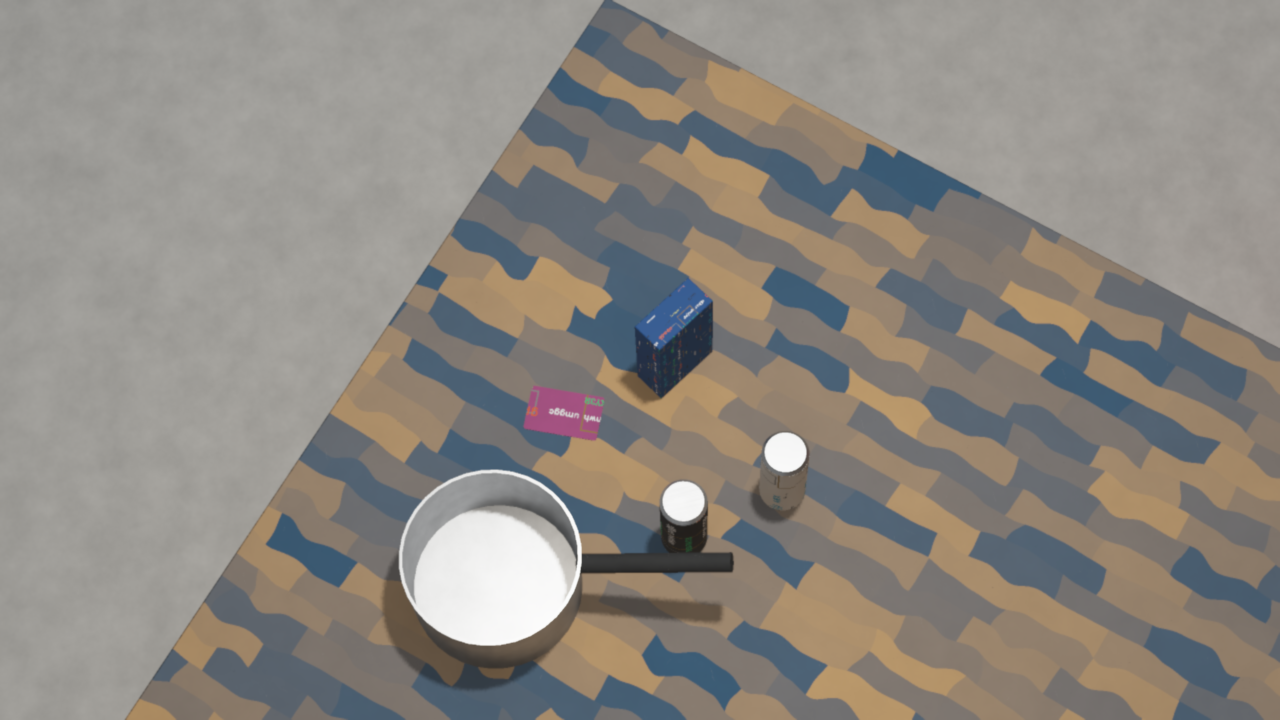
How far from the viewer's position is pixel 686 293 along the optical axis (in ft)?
10.24

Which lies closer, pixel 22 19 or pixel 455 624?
pixel 455 624

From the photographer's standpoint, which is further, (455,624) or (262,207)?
(262,207)

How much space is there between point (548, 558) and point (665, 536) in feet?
0.47

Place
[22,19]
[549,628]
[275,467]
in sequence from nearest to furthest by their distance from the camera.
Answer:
[549,628], [275,467], [22,19]

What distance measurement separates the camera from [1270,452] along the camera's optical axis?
3.21 m

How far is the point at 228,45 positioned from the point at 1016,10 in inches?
47.34

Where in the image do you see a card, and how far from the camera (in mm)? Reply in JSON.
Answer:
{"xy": [564, 413], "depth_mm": 3246}

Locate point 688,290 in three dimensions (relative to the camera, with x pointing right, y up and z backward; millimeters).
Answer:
(54, 78, -3124)

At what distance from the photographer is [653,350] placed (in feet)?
10.24

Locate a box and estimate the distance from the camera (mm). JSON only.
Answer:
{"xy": [674, 338], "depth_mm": 3111}

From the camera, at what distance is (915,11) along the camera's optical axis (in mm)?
4266

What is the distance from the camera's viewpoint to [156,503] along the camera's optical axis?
4015mm

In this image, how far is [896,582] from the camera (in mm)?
3167

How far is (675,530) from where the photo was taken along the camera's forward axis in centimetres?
308.3

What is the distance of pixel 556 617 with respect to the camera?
3048 mm

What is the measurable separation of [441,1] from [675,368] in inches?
50.02

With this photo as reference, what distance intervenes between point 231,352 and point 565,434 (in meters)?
1.00

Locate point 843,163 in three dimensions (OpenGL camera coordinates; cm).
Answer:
(24.4, 23.5, -335.0)
